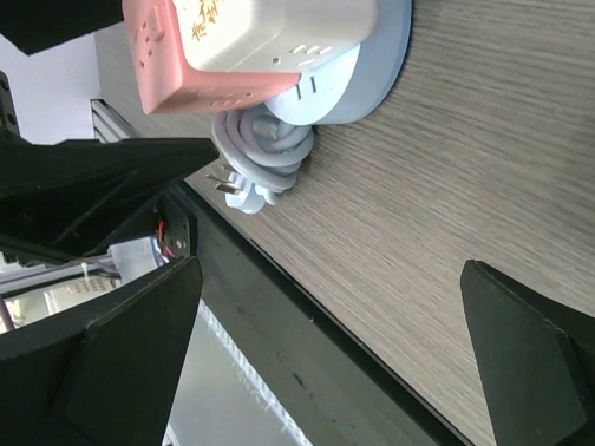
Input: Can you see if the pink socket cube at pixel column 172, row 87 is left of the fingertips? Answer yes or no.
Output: yes
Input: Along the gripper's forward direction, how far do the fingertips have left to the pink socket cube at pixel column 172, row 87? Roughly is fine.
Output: Around 8 centimeters forward.
